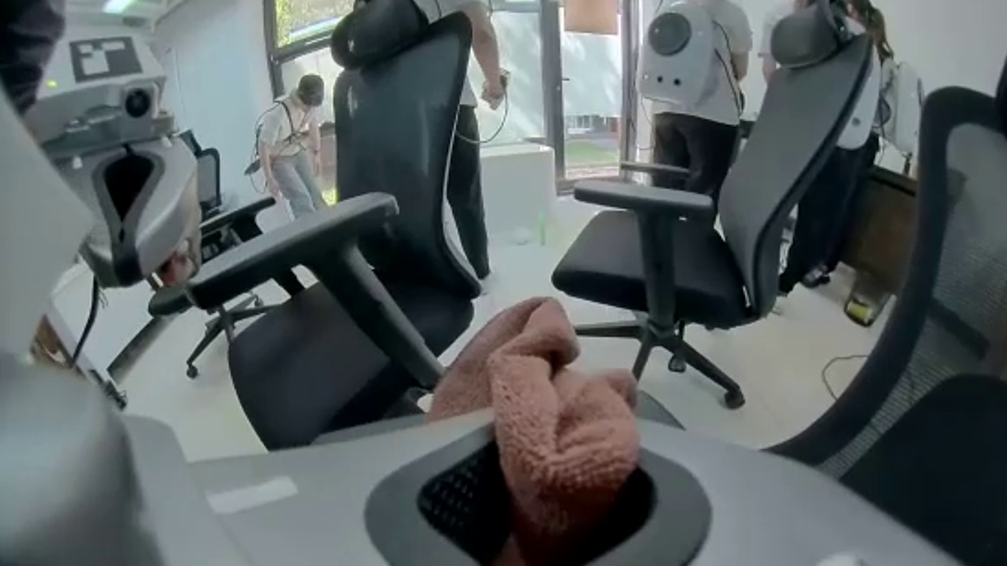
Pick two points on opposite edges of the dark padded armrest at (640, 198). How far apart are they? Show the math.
True size: about 23.2 cm
Opposite edges: (575, 189), (714, 210)
Size in the image = sqrt((714 - 575)^2 + (210 - 189)^2) = 141 px
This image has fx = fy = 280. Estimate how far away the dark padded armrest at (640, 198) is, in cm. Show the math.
Distance = focal length * true size / size in the image = 280 * 23.2 / 141 = 46.1 cm
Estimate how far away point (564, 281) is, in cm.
66.6
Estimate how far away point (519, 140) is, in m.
2.632
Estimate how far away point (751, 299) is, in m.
0.511
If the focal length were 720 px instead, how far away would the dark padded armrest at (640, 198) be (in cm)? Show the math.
Distance = focal length * true size / size in the image = 720 * 23.2 / 141 = 118.5 cm
